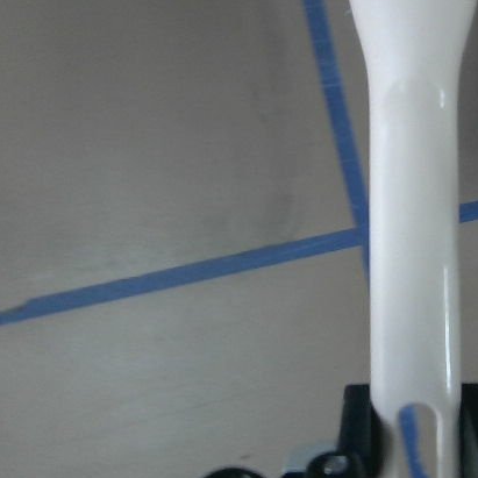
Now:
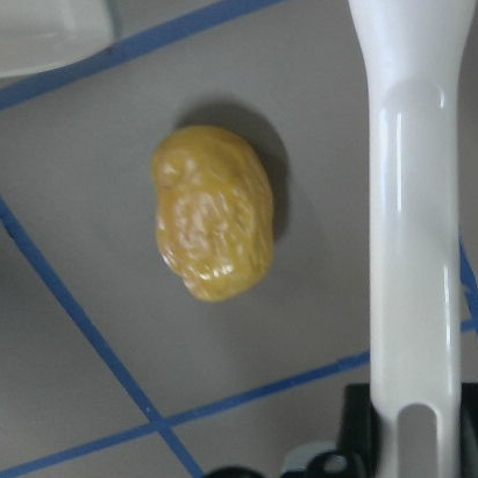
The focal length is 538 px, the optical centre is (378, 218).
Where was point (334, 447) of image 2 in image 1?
on the gripper
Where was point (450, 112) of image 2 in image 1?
moved
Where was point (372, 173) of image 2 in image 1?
moved
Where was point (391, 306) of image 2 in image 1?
moved
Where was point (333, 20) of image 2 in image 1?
out of view
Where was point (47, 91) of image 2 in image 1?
out of view
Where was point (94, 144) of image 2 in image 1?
out of view
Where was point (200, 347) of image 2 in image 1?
out of view
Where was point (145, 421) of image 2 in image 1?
out of view
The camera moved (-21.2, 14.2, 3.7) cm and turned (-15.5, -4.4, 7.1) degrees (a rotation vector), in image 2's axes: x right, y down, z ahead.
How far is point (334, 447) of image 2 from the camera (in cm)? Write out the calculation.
Match in image 1: it moves with the camera, so can't triangulate
Depth by eye ≈ 12.5 cm
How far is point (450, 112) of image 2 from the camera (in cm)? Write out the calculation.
Match in image 1: it moved, so can't triangulate
Depth by eye ≈ 14.1 cm
